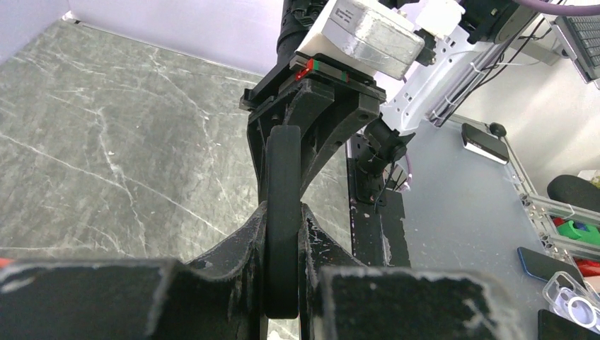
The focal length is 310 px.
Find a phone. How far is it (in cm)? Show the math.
Location: (480, 142)
Opposite edges: (461, 133), (509, 157)
Size in the image = √((509 − 461)² + (157 − 133)²) = 54 px
Actual size ≈ 15.6 cm
Distance = focal length × actual size / size in the image = 310 × 15.6 / 54 = 89.6 cm
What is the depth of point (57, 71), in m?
0.604
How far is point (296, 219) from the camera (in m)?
0.107
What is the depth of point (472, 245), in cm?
65.4
